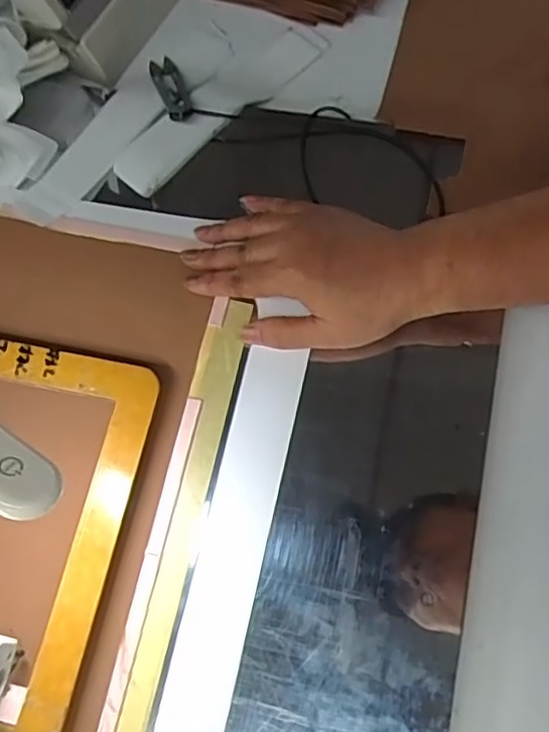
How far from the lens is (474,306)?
1.284ft

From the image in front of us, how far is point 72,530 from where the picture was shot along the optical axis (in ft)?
1.263

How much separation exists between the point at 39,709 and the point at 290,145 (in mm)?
417

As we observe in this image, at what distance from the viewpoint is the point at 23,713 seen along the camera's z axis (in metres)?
0.349

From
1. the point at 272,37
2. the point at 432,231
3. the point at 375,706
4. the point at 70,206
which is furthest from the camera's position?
the point at 272,37

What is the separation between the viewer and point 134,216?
0.469 metres

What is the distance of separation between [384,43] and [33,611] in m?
0.511

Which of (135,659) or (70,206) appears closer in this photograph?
(135,659)

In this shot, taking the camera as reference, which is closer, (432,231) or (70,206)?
(432,231)

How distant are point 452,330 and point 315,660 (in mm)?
232

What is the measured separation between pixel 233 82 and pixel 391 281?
241 mm

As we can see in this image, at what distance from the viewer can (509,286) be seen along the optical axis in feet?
1.240

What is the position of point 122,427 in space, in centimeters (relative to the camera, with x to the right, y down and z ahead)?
(-9.5, 3.9, 39.9)

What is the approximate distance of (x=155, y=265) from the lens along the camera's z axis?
45.5 cm

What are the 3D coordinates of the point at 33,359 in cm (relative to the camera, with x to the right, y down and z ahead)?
(-15.6, -0.4, 41.4)

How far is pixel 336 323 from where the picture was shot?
400 millimetres

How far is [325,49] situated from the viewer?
0.530 m

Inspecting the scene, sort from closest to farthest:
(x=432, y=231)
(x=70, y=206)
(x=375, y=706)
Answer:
(x=375, y=706) < (x=432, y=231) < (x=70, y=206)

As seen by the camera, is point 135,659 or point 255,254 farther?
point 255,254

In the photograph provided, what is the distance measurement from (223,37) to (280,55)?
0.170ft

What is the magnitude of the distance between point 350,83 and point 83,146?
8.82 inches

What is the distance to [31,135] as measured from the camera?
0.489 metres

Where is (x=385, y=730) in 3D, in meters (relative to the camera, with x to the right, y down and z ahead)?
(0.062, 0.204, 0.347)
